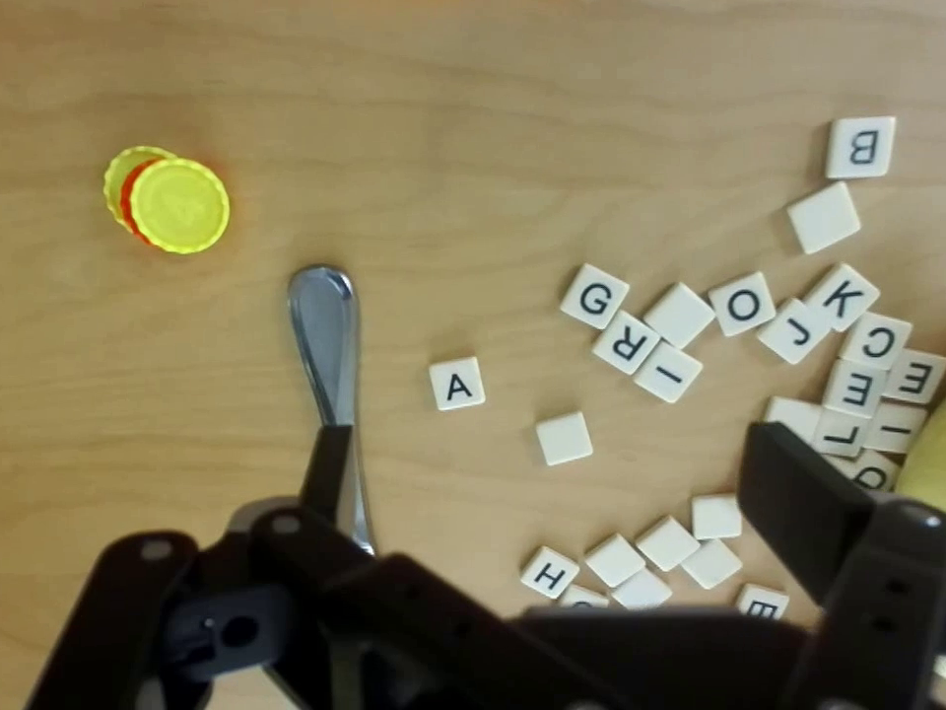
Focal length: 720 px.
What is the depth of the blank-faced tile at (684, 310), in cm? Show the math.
True size ~ 1.9 cm
Opposite edges: (660, 335), (699, 296)
Apparent size = sqrt((699 - 660)**2 + (335 - 296)**2) = 55 px
Distance from the camera = focal length * true size / apparent size = 720 * 1.9 / 55 = 24.9 cm
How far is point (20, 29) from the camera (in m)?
0.241
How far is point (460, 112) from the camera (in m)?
0.240
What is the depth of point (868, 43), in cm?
22.5
